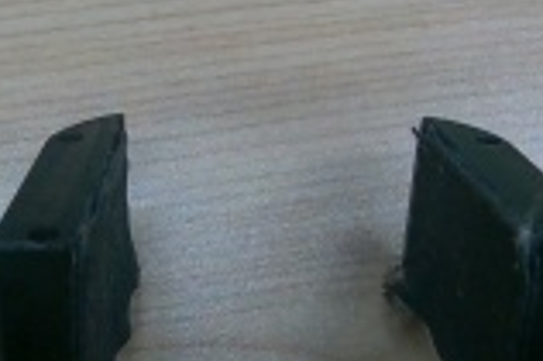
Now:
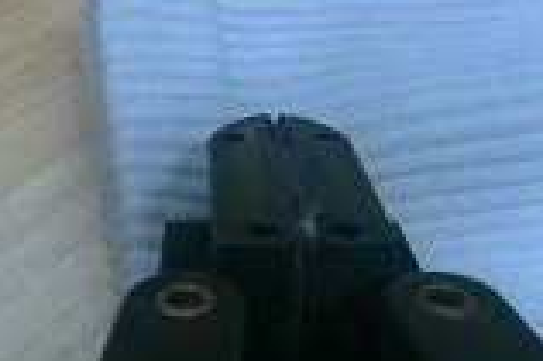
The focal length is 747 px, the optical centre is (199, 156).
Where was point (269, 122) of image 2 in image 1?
moved
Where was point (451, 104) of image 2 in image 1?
out of view
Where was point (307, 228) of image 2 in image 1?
on the gripper
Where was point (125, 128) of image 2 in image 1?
out of view
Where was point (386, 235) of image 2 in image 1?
on the gripper
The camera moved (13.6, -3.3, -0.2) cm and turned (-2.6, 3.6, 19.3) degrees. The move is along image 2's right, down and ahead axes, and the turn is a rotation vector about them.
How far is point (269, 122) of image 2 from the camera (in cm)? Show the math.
Same point in image 1: it moved, so can't triangulate
Depth ≈ 10.3 cm
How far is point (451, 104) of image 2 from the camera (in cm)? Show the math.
Same point in image 1: out of view, so can't triangulate
Depth ≈ 10.3 cm
